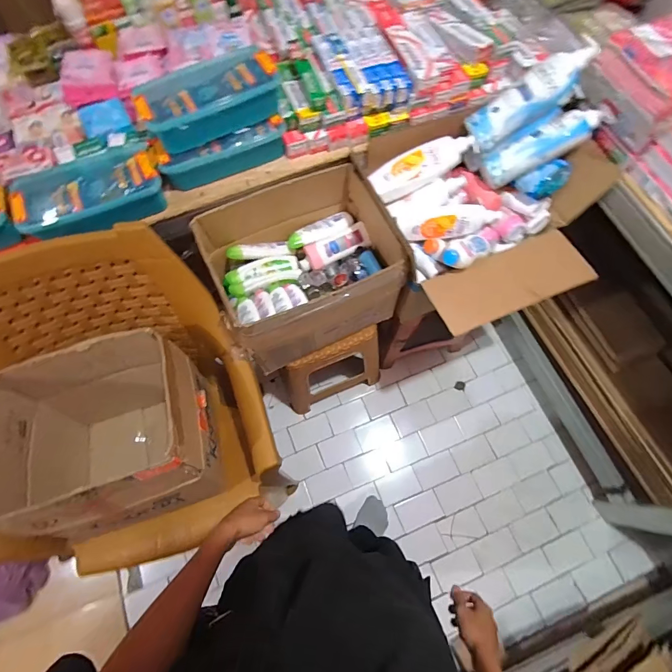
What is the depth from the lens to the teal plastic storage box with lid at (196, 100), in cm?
71.7
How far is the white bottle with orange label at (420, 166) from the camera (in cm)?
82.3
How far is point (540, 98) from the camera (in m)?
0.743
